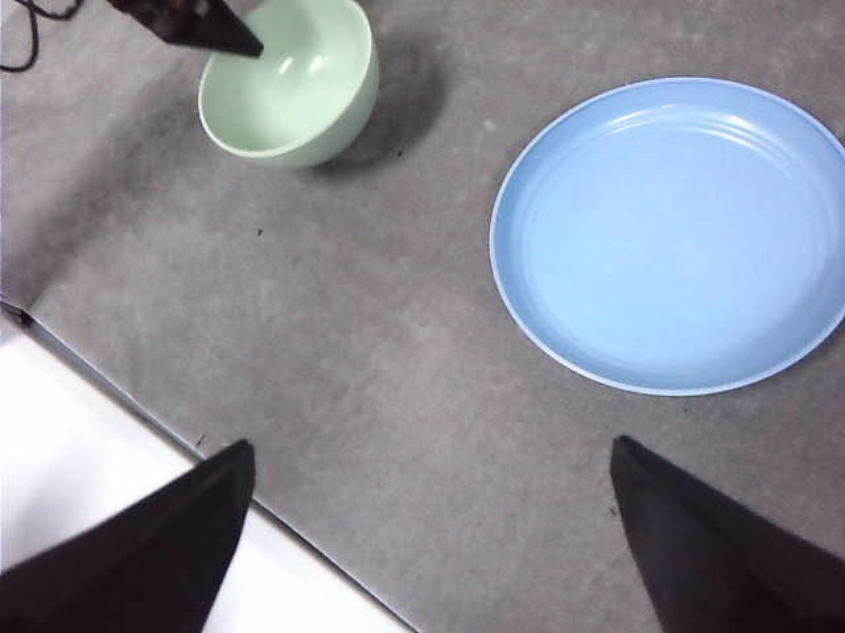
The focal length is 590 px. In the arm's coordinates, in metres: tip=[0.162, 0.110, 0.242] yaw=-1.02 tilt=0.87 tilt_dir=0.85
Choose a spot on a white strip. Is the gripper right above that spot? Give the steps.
White strip: pixel (93, 450)
Where the gripper would land: (571, 545)
Gap right in the image ≈ -0.328 m
Gap up in the image ≈ 0.069 m
Image right, in the arm's axes = (cos(yaw), sin(yaw)) = (cos(-1.02), sin(-1.02)) = (0.523, -0.852)
Image up, in the arm's axes = (-sin(yaw), cos(yaw)) = (0.852, 0.523)
Move = gap right * image right + gap up * image up = -0.328 * (0.523, -0.852) + 0.069 * (0.852, 0.523) = (-0.113, 0.316) m
Goal = tip + move = (0.162, 0.110) + (-0.113, 0.316) = (0.049, 0.426) m
Length of the move = sqrt((-0.113)^2 + 0.316^2) = 0.336 m
Lined up (within 0.02 m)? 0.336 >= 0.02, so no
